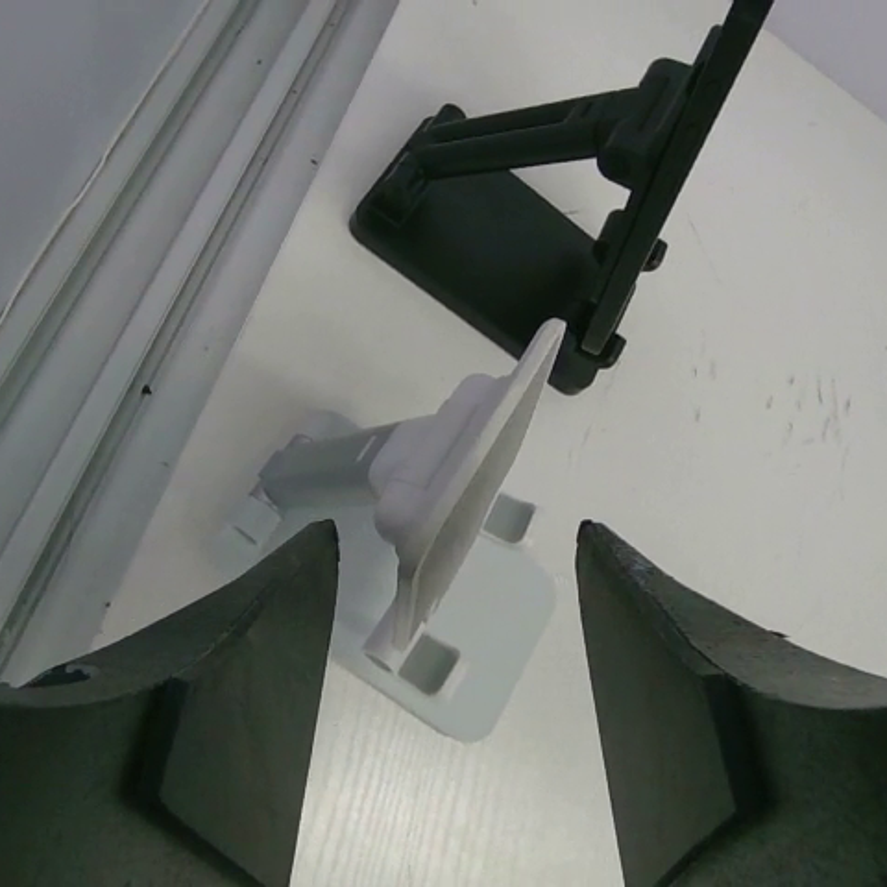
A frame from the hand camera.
### Give the along-axis distance from the fingertip plane to the small white folding phone stand at [446, 645].
Approximately 0.025 m.

### Fingertips to the black stand at [446, 217]: how far?
Approximately 0.176 m.

### sideways offset the small white folding phone stand at [446, 645] vs gripper
0.005 m to the left.

